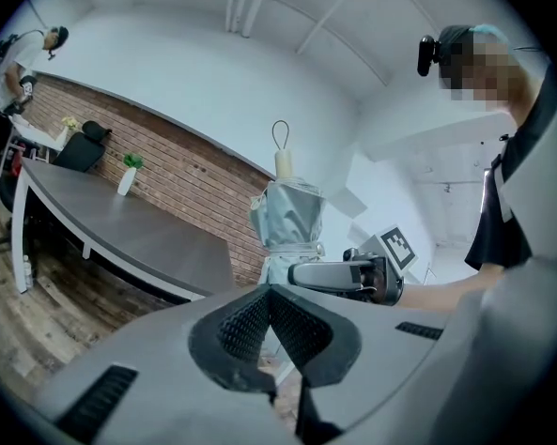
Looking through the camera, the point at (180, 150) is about 946 mm away.
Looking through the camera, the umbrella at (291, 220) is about 162 mm away.
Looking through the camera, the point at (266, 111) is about 1062 mm away.
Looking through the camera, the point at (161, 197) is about 927 mm away.
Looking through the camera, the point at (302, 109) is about 1199 mm away.
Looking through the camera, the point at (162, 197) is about 929 mm away.
